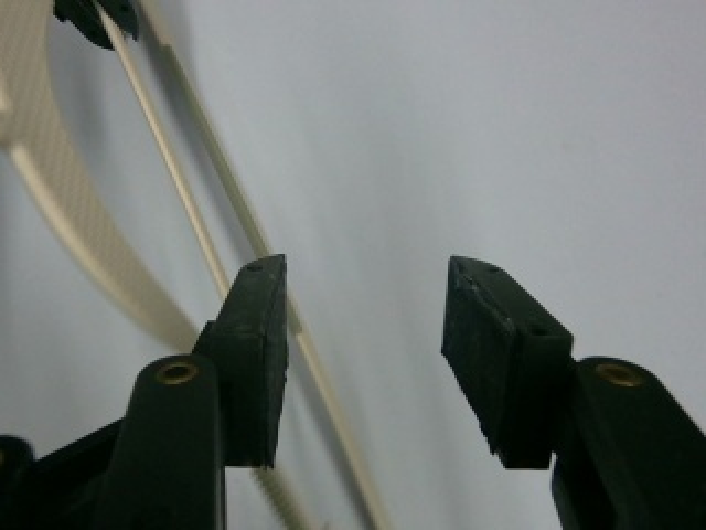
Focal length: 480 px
Query: distance camera the surface at <323, 414>
Give it in inches. Answer in JSON.
Result: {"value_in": 8.7}
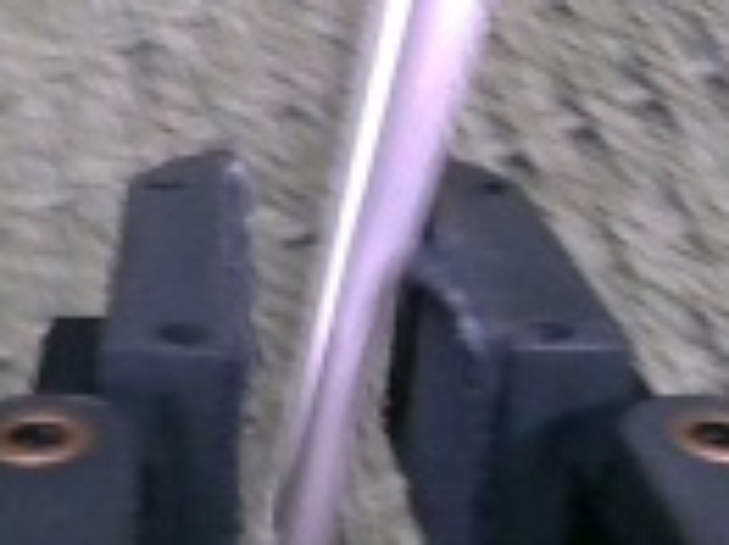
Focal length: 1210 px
Query: distance camera the surface at <342, 13>
Give it in inches. Answer in JSON.
Result: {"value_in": 8.4}
